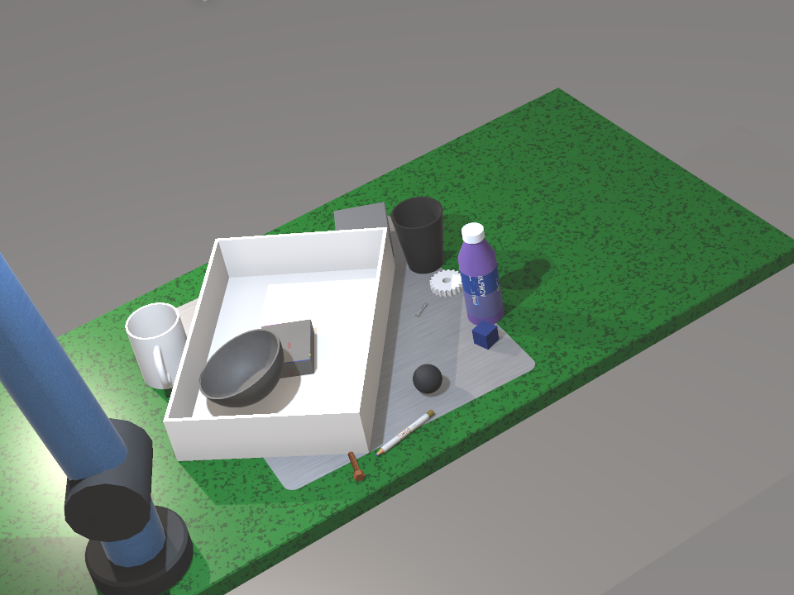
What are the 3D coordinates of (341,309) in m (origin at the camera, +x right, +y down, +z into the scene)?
(-0.080, 0.017, 2.197)

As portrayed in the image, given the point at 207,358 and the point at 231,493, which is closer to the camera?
the point at 231,493

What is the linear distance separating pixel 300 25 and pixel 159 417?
243.0 cm

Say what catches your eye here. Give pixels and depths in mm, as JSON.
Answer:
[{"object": "mug", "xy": [157, 343], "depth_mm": 2075}, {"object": "gear", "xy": [446, 283], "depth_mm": 2193}]

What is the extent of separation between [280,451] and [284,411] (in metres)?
0.083

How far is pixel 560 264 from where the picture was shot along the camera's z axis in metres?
2.203

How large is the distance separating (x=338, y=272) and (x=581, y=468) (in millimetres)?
836

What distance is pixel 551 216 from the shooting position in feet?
7.519

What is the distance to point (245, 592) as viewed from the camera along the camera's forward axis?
2.773 metres

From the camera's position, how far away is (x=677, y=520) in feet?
9.005

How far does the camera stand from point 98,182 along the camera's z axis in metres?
3.874

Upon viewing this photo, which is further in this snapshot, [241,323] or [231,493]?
[241,323]

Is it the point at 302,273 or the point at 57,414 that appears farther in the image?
the point at 302,273

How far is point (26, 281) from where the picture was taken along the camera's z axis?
360.1 centimetres

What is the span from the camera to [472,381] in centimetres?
204.4

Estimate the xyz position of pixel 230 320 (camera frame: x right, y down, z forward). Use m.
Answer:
(-0.244, 0.033, 2.217)

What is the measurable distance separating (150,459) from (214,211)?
6.366 feet

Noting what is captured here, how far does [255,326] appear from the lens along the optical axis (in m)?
2.199
